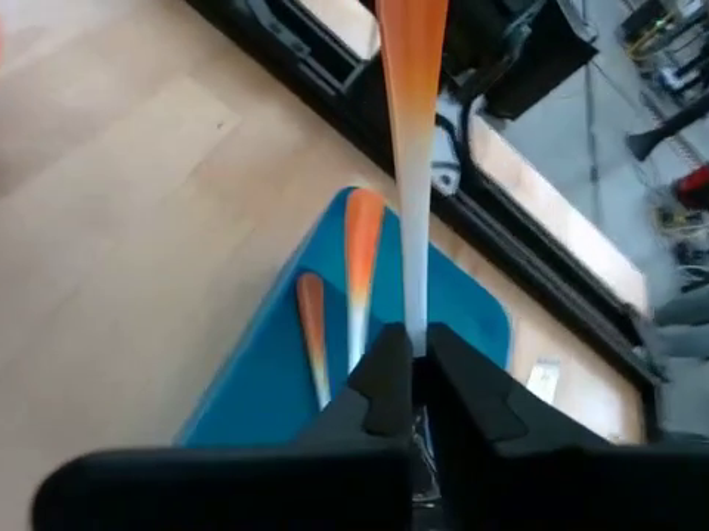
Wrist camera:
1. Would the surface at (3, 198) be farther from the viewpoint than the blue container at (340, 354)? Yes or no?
no
